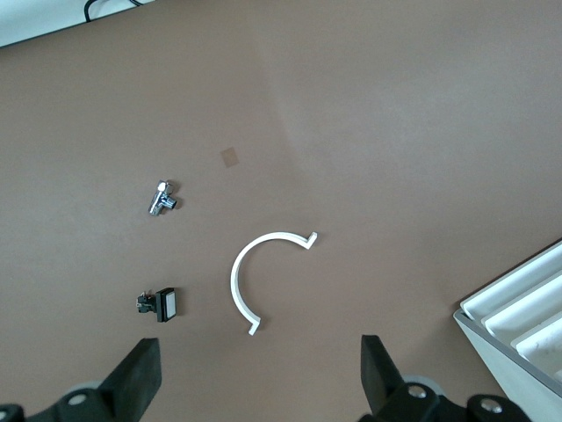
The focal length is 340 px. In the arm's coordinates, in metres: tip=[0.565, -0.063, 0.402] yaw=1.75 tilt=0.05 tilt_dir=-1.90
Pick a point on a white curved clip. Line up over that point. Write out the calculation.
White curved clip: at (293, 237)
Where the gripper would land: (289, 238)
Error right in the picture ≈ 0.006 m
Error up in the picture ≈ 0.001 m
Picture right, in the arm's axes = (cos(yaw), sin(yaw)) = (cos(1.75), sin(1.75)) = (-0.178, 0.984)
Picture up, in the arm's axes = (-sin(yaw), cos(yaw)) = (-0.984, -0.178)
Move = error right × picture right + error up × picture up = 0.006 × (-0.178, 0.984) + 0.001 × (-0.984, -0.178) = (-0.002, 0.006) m
New position = tip + move = (0.565, -0.063) + (-0.002, 0.006) = (0.563, -0.057) m
Length of the move = √((-0.002)² + 0.006²) = 0.006 m
Lined up before the move (within 0.02 m)? 0.006 < 0.02, so yes
